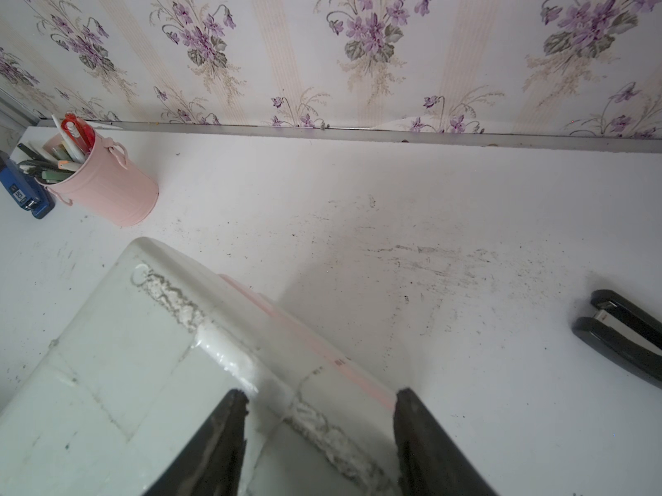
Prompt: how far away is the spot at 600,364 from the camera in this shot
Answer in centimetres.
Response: 28.8 centimetres.

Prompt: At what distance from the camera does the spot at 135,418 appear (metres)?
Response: 0.102 metres.

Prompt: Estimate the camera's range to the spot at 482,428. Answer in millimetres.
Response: 282 millimetres.

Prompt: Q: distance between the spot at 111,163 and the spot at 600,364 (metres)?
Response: 0.600 metres.

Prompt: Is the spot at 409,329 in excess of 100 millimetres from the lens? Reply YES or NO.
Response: YES.

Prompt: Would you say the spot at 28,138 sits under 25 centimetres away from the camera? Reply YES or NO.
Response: NO.

